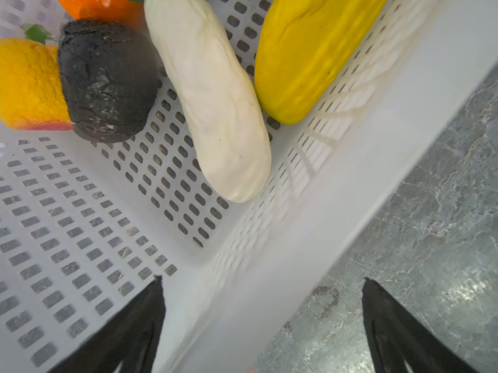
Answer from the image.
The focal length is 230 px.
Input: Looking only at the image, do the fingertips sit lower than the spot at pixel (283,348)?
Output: no
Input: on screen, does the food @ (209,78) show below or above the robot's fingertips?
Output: above
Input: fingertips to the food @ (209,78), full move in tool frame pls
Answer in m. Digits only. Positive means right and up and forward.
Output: -0.025, +0.072, +0.058
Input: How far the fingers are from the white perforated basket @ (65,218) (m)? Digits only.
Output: 0.152
